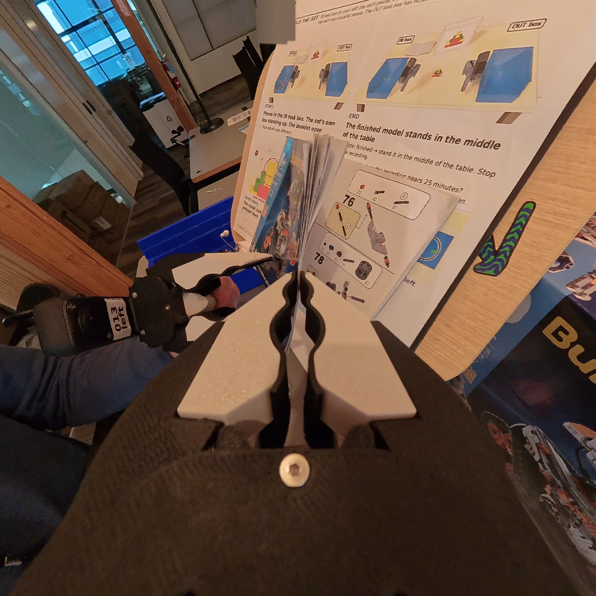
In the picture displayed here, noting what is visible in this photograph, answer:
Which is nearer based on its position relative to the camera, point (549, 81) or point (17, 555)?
point (549, 81)

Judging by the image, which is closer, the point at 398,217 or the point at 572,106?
the point at 572,106

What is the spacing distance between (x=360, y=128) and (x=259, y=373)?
0.703 feet

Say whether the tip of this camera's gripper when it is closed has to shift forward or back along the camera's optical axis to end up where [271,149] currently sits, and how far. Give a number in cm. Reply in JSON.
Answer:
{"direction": "forward", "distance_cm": 13.1}

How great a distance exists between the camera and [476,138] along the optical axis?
147mm

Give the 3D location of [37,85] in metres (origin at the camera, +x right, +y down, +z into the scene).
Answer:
(-3.220, -2.625, 3.090)

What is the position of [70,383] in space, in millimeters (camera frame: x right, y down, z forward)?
(-344, 130, 378)

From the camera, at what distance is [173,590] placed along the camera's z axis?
0.119 ft

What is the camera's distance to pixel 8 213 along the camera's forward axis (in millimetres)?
555

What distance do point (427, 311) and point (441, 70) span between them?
0.510 ft

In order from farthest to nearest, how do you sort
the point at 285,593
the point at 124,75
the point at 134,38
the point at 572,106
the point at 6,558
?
the point at 124,75
the point at 134,38
the point at 6,558
the point at 572,106
the point at 285,593

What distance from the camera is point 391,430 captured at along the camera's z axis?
0.06 m

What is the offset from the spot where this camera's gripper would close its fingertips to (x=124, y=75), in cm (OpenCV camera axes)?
(-324.9, -416.1, 454.2)

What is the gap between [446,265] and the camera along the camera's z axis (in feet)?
0.54

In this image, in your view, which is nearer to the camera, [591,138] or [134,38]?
[591,138]

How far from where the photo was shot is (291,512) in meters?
0.04

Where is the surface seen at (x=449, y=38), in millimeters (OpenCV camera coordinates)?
(95, -162, 156)

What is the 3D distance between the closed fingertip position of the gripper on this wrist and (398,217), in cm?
9.0

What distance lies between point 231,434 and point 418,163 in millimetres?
195

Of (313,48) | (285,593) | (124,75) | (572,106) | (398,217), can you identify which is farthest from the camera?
(124,75)

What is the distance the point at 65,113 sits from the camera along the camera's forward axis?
11.065ft

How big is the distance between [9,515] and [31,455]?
62 millimetres

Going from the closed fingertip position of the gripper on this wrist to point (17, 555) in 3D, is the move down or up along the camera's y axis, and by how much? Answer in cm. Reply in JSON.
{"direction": "down", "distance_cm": 29.4}

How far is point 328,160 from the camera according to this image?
111mm

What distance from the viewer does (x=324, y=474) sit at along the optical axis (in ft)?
0.16

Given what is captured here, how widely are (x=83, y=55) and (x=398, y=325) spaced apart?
23.644 feet

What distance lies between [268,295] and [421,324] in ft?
0.40
